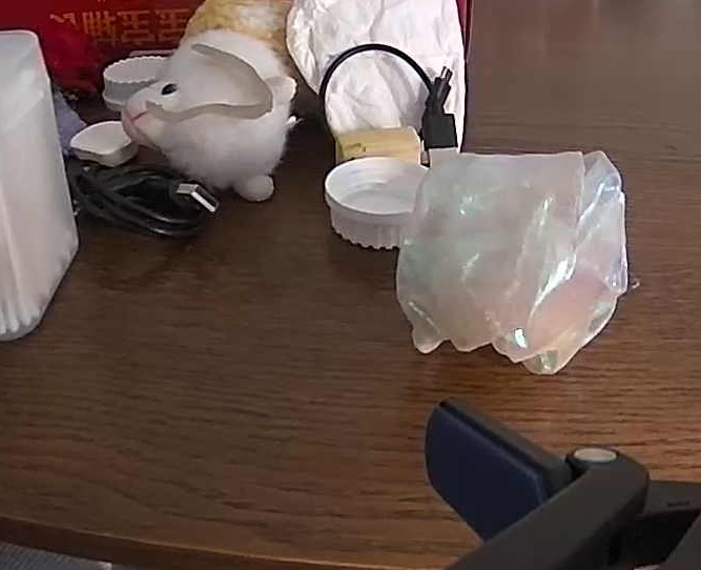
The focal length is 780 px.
what depth is the point at x=78, y=451 at
Give it in centimeters. about 19.7 cm
the point at x=318, y=330 further from lens than the point at x=73, y=454
Reply YES or NO. YES
the camera and the point at x=27, y=337 less than 40 cm apart? Reply YES or NO. YES
Not the pixel distance, the real one: how far is the point at x=318, y=330 from the point at x=73, y=454, in centimeters? about 8.3 cm
Where along the depth axis is the point at x=535, y=187, counting from the camera, in centimeters? about 19.6 cm
i need the depth for the point at x=4, y=25
Give it in centimeters. about 40.7 cm
Where along the depth axis is the point at x=564, y=349, counting from the camera, in centimeters? about 20.6 cm
